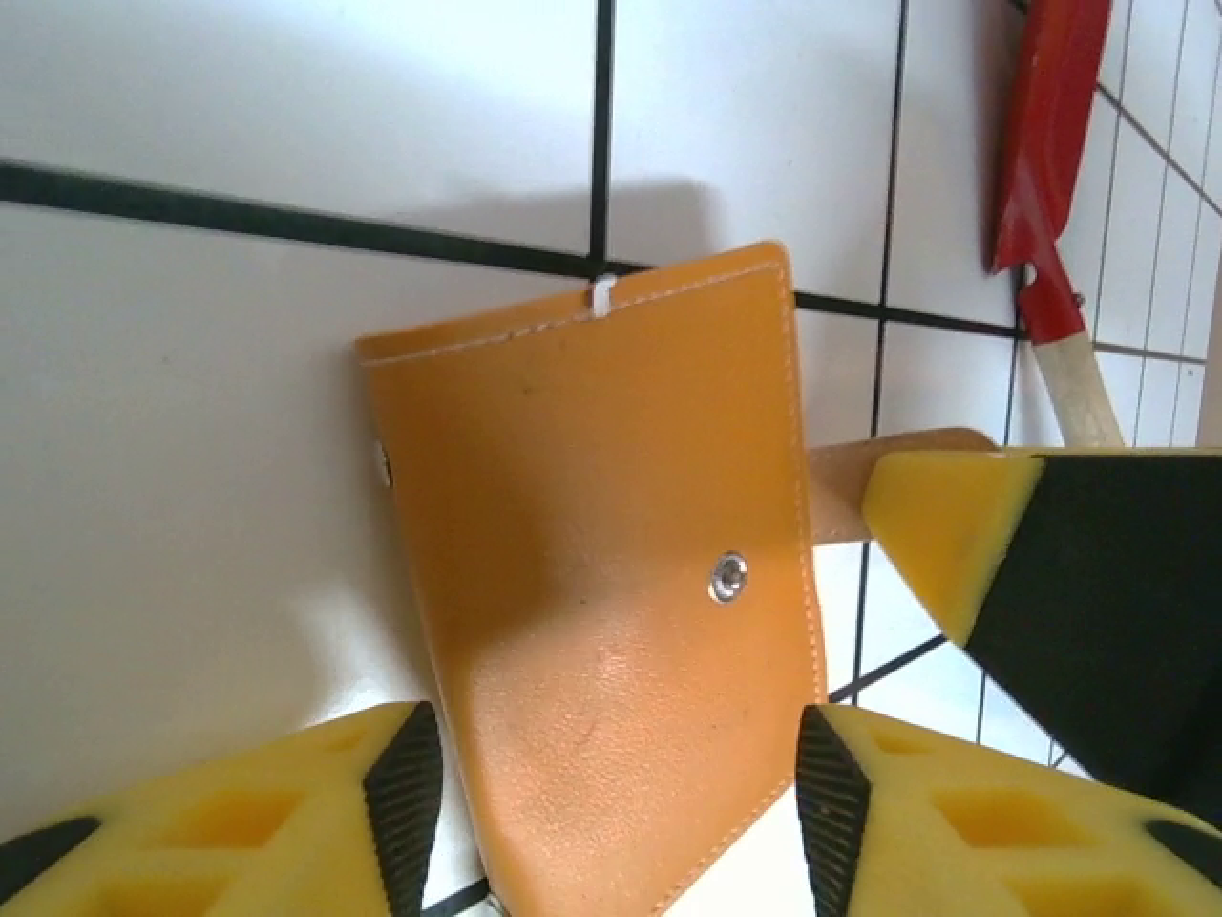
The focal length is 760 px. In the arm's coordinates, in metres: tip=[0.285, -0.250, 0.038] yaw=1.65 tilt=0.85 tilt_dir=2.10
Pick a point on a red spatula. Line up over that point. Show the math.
Red spatula: at (1058, 115)
Where the gripper would land: (528, 695)
Gap right in the image ~ 0.214 m
Gap up in the image ~ 0.124 m
Image right, in the arm's axes = (cos(yaw), sin(yaw)) = (cos(1.65), sin(1.65)) = (-0.079, 0.997)
Image up, in the arm's axes = (-sin(yaw), cos(yaw)) = (-0.997, -0.079)
Move = gap right * image right + gap up * image up = 0.214 * (-0.079, 0.997) + 0.124 * (-0.997, -0.079) = (-0.141, 0.204) m
Goal = tip + move = (0.285, -0.250) + (-0.141, 0.204) = (0.144, -0.046) m
Distance to move = sqrt((-0.141)**2 + 0.204**2) = 0.248 m
Lined up before moving (within 0.02 m)? 0.248 >= 0.02, so no
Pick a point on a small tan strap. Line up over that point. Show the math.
Small tan strap: at (842, 467)
Where the gripper would land: (528, 695)
Gap right in the image ~ 0.084 m
Gap up in the image ~ 0.024 m
Image right, in the arm's axes = (cos(yaw), sin(yaw)) = (cos(1.65), sin(1.65)) = (-0.079, 0.997)
Image up, in the arm's axes = (-sin(yaw), cos(yaw)) = (-0.997, -0.079)
Move = gap right * image right + gap up * image up = 0.084 * (-0.079, 0.997) + 0.024 * (-0.997, -0.079) = (-0.031, 0.082) m
Goal = tip + move = (0.285, -0.250) + (-0.031, 0.082) = (0.254, -0.168) m
Distance to move = sqrt((-0.031)**2 + 0.082**2) = 0.088 m
Lined up before moving (within 0.02 m)? 0.088 >= 0.02, so no
